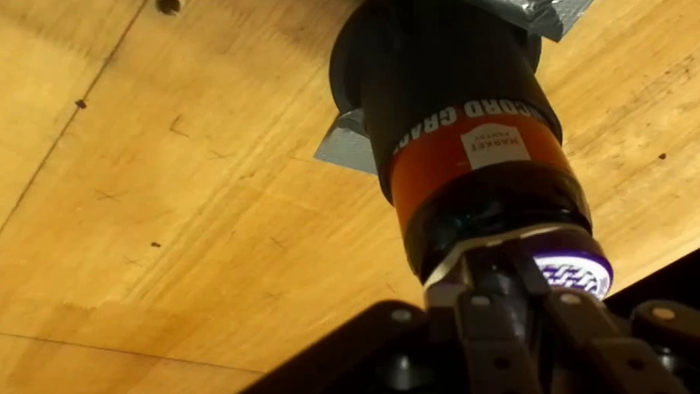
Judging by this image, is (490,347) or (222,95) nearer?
(490,347)

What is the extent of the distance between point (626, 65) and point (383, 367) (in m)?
0.261

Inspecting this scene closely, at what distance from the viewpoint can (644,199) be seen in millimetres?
401

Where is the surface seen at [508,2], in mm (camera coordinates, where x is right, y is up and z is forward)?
(73, 90, 254)

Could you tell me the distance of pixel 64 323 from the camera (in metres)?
0.418

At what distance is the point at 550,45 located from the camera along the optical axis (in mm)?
282

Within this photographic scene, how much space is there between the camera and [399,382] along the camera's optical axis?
4.64 inches

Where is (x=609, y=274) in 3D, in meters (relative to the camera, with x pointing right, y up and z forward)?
(0.088, -0.026, 0.184)

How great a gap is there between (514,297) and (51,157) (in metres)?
0.249

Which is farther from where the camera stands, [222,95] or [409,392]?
[222,95]

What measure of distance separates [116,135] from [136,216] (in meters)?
0.065

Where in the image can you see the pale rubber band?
(453, 253)

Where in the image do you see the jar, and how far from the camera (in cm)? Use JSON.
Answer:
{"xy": [482, 150], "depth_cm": 19.5}

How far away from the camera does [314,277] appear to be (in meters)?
0.420

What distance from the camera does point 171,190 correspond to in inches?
12.89

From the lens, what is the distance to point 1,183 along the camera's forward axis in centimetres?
30.8

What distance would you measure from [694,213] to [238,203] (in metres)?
0.350

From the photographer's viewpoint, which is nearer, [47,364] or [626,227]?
[626,227]

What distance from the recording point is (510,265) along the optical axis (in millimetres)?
155
